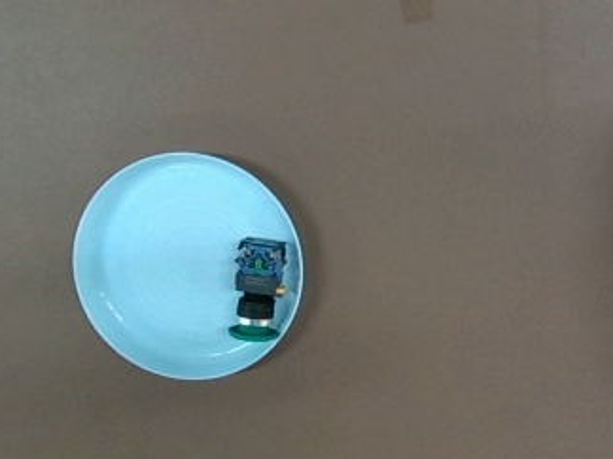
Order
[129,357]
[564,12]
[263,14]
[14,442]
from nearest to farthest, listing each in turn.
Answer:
[564,12] → [263,14] → [129,357] → [14,442]

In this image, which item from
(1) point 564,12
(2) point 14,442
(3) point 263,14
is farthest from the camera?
(2) point 14,442

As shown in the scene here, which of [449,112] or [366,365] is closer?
[449,112]

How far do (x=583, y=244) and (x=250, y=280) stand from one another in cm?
26.4

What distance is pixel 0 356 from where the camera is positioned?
661mm

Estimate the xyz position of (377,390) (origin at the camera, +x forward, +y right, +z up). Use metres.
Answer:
(0.610, 0.060, -0.134)

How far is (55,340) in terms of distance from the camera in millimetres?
650

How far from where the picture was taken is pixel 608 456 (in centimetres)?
58.6

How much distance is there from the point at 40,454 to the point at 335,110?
1.293ft

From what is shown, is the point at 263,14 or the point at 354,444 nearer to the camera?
the point at 263,14

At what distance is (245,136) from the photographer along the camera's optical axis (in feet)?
1.95

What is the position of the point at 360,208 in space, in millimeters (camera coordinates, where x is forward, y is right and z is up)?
(587, 45, 17)

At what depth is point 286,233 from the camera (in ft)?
1.95

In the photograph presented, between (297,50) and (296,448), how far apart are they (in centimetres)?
33.1

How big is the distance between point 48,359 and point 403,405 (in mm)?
304

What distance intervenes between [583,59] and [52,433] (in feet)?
1.78

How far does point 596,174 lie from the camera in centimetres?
55.1

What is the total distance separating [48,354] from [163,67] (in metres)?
0.26

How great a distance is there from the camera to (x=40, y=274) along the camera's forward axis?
642 millimetres

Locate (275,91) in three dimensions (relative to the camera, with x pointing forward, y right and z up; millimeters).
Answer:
(583, -23, 109)

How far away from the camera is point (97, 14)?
0.60 meters

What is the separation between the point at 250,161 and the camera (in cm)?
59.6

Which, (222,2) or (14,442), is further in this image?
(14,442)
